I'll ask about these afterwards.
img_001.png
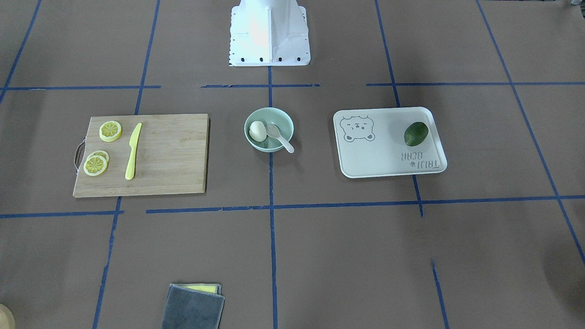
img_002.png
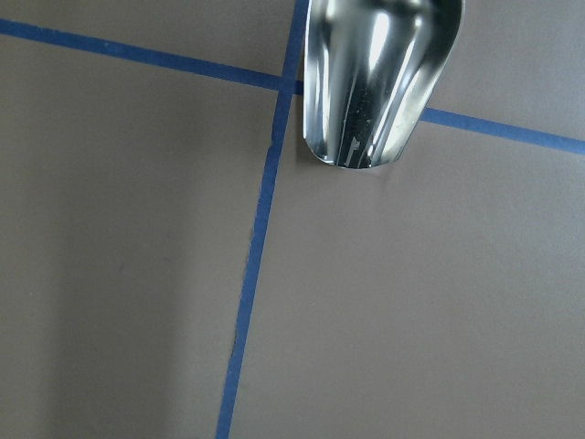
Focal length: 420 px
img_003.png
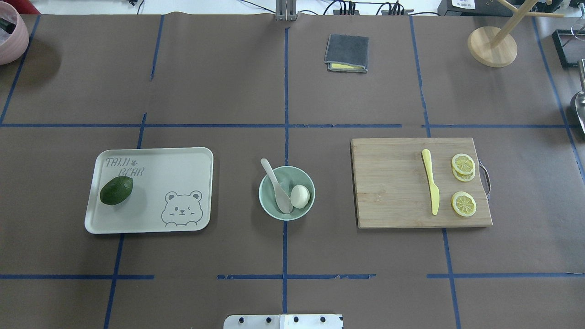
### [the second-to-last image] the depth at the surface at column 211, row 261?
0.310 m

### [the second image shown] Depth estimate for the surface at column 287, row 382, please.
0.323 m

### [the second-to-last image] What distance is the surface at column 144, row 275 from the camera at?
0.307 m

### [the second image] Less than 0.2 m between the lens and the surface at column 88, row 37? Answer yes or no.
No

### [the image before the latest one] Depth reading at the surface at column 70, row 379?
0.310 m

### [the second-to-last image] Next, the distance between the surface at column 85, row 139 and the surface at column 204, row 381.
0.196 m

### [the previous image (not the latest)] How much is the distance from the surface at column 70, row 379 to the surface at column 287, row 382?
0.161 m

